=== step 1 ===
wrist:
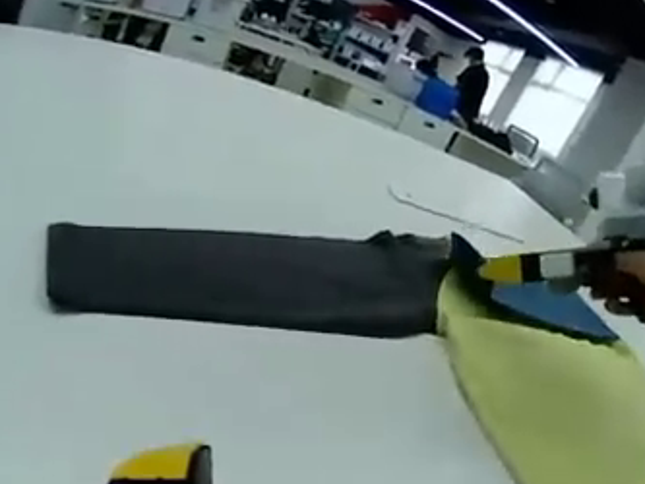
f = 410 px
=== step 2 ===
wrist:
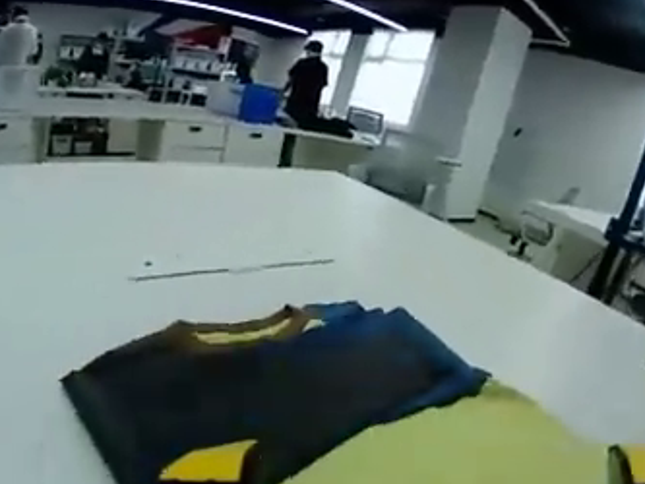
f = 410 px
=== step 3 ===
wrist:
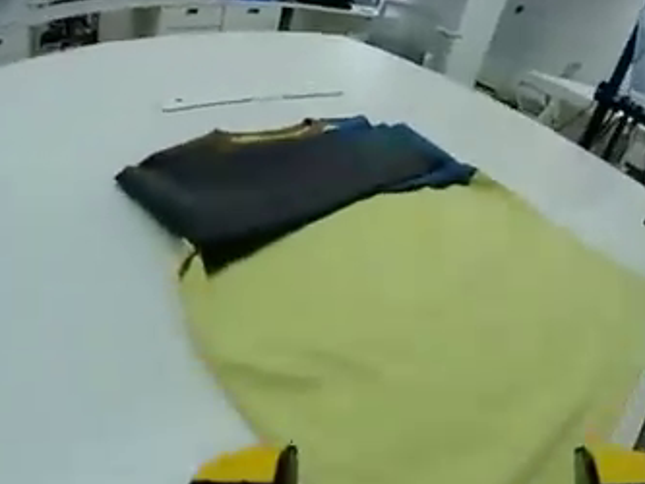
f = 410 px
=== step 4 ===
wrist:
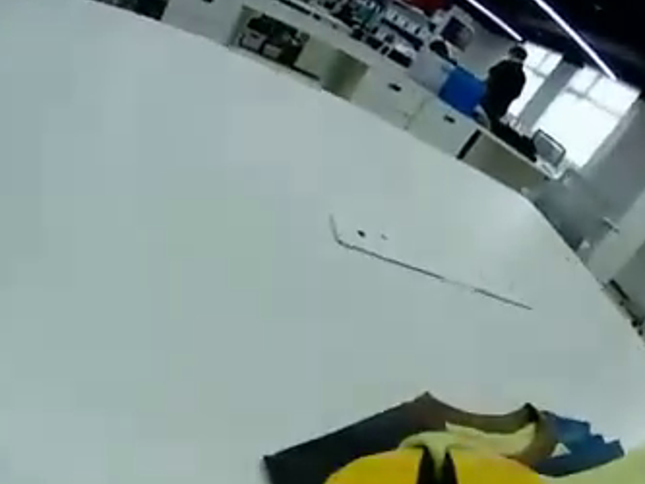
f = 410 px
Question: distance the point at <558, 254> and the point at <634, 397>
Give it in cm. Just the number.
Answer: 44.7

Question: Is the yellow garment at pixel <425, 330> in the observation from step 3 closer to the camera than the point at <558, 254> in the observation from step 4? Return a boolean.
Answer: True

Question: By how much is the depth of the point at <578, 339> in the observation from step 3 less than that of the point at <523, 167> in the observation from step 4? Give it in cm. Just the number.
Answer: 256.6

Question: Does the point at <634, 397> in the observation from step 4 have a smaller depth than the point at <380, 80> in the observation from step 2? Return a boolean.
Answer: True

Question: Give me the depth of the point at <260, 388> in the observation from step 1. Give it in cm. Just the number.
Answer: 22.0

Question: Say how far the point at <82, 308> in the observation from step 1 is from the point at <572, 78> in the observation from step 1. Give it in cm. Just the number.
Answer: 649.8

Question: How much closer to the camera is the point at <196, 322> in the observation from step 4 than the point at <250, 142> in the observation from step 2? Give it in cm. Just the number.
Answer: 223.6

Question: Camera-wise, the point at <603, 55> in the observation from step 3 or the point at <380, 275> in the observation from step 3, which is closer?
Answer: point at <380, 275> in the observation from step 3

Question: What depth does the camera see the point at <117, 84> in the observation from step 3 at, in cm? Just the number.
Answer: 56.4

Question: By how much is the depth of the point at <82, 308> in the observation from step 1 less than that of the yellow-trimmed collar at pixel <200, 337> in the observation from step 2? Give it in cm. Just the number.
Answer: 13.0

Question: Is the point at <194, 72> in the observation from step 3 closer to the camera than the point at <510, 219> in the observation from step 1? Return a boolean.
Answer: True

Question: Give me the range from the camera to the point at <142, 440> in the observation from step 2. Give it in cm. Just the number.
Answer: 22.3

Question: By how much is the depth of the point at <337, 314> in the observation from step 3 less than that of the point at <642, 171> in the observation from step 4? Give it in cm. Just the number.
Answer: 302.2

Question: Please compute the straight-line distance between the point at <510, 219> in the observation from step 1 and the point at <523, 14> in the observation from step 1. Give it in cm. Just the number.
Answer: 541.6

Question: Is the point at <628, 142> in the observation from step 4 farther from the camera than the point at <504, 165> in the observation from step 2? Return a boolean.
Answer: False

